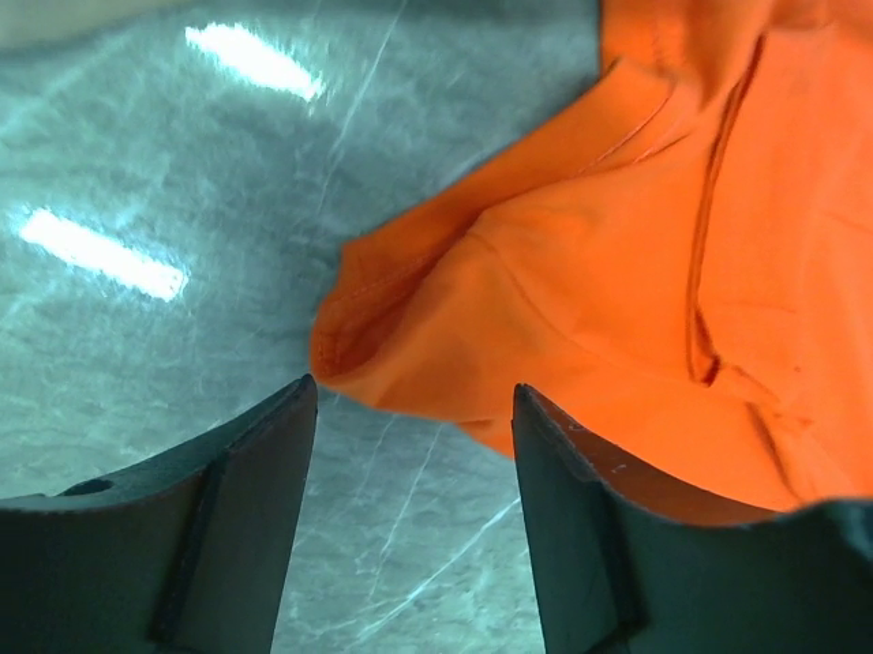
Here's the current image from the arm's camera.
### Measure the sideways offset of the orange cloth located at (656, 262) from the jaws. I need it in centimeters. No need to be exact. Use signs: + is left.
-10

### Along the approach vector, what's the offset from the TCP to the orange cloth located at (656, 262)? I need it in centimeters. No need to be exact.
8

